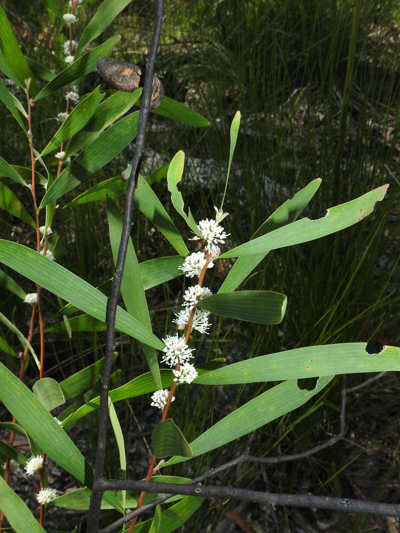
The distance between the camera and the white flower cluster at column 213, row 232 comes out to 27.6 cm.
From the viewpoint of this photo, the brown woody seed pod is 25.2 cm away.
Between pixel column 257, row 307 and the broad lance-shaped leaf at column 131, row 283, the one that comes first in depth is pixel column 257, row 307.
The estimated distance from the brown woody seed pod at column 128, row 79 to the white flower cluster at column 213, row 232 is 7.1 cm.
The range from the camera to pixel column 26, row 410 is 29.9 cm.
